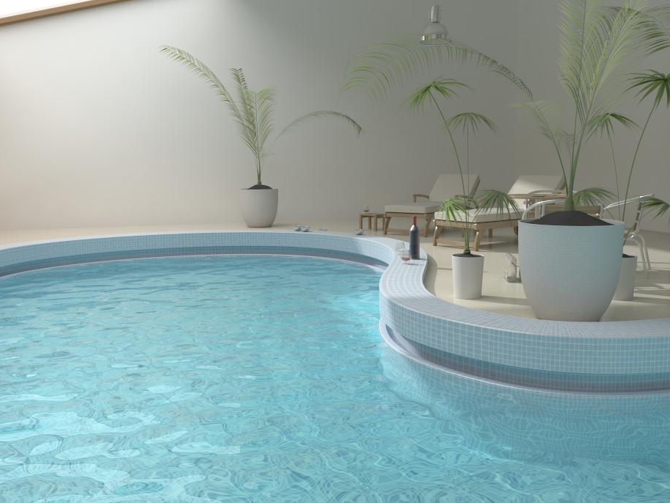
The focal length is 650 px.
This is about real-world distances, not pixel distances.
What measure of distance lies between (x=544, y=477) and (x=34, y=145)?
34.5 feet

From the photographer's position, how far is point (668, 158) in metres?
9.14

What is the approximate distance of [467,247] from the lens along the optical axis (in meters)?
5.00

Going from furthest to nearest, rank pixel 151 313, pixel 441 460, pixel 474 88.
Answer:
pixel 474 88 > pixel 151 313 > pixel 441 460

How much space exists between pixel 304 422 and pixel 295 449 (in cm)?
32

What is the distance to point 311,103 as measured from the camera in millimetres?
12029

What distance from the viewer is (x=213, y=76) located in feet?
35.0

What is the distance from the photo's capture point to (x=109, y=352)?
4.60 m

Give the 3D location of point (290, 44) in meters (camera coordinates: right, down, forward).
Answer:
(-0.80, -3.77, 11.80)

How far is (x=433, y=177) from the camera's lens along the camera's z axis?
42.0ft

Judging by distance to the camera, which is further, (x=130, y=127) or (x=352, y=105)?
(x=352, y=105)

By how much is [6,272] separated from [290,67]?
6164 millimetres

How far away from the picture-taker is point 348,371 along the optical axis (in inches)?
161

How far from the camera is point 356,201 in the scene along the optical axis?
1247 centimetres

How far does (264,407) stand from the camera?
11.5 ft

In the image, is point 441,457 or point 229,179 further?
point 229,179

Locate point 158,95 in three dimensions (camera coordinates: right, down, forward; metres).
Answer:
(-3.08, -2.71, 11.35)

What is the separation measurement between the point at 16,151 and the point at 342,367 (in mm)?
8940

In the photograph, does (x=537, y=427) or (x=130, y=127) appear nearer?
(x=537, y=427)

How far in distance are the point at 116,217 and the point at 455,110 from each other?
6696 mm

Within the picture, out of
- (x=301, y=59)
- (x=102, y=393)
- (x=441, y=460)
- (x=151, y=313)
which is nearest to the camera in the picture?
(x=441, y=460)

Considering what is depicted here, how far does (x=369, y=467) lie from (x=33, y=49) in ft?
34.1

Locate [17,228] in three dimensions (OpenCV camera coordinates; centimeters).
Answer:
(-536, -39, 1107)
